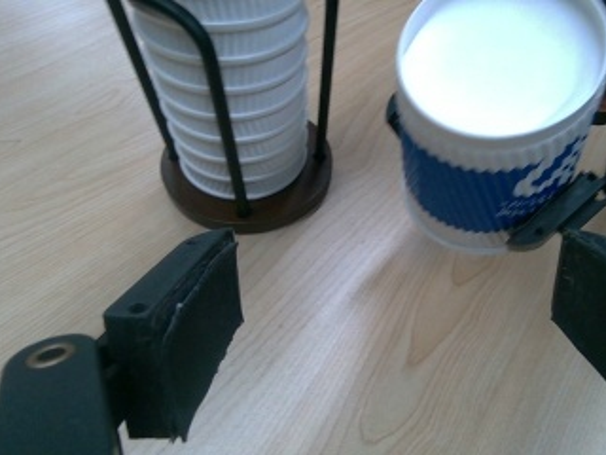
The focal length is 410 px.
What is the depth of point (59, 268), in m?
0.219
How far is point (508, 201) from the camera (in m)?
0.142
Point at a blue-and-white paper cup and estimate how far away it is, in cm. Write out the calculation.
Pixel: (504, 61)
Opposite edges: (402, 127), (589, 127)
Apparent size = 589 - 402 = 187 px
Physical size ≈ 5.7 cm
Distance from the camera = focal length · physical size / apparent size = 410 · 5.7 / 187 = 12.5 cm
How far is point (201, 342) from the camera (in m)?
0.077
